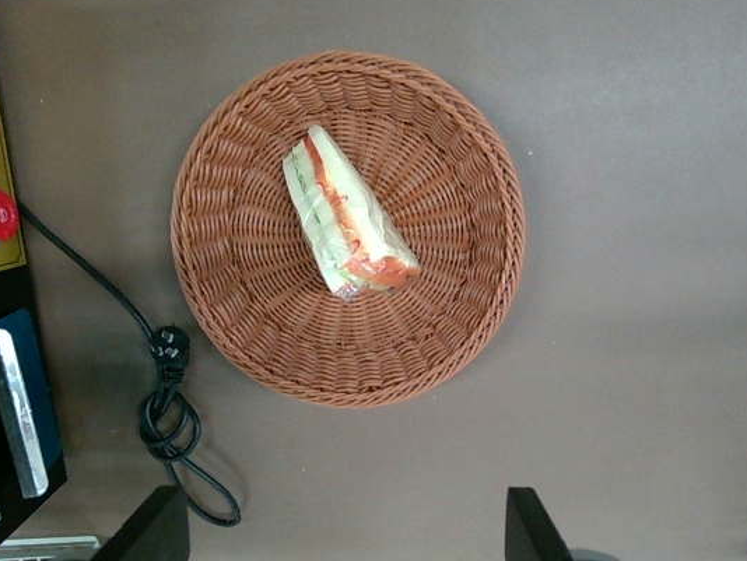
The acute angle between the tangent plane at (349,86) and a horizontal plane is 57°.
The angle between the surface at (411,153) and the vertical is 84°.
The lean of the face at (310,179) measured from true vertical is 42°.
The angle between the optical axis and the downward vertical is 12°.
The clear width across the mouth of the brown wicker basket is 27.3 cm.
